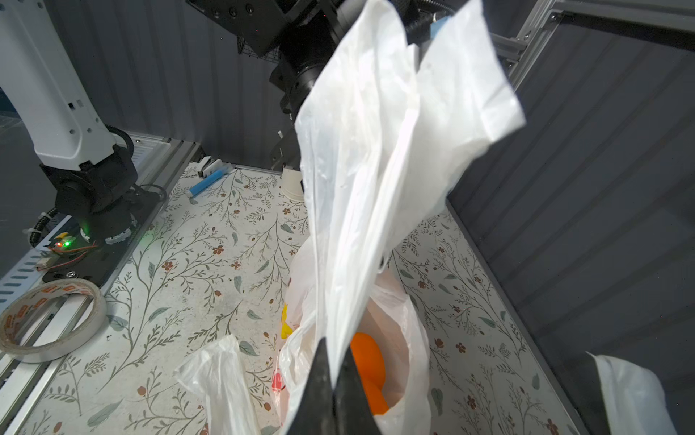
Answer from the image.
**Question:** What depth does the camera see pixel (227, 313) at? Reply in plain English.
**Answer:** Seen from the camera, pixel (227, 313) lies at a depth of 36.7 centimeters.

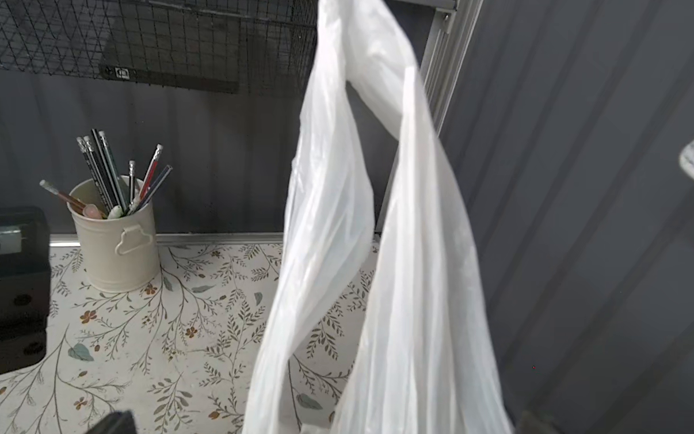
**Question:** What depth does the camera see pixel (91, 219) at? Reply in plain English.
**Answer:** Seen from the camera, pixel (91, 219) lies at a depth of 43.3 centimeters.

